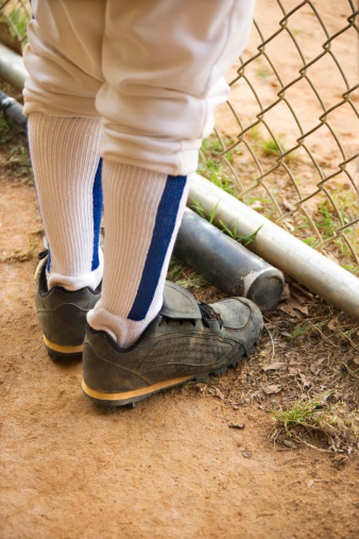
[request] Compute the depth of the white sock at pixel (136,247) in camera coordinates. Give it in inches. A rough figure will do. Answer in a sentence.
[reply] Relative to the camera, the white sock at pixel (136,247) sits at a depth of 44 inches.
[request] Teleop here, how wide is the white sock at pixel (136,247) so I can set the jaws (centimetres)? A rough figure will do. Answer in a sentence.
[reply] The real width of the white sock at pixel (136,247) is roughly 8 centimetres.
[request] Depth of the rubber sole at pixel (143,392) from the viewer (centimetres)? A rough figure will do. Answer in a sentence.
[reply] The estimated depth of the rubber sole at pixel (143,392) from the camera is 127 centimetres.
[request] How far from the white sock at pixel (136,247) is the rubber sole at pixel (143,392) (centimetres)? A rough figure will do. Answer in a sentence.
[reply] The distance from the rubber sole at pixel (143,392) to the white sock at pixel (136,247) is 25 centimetres.
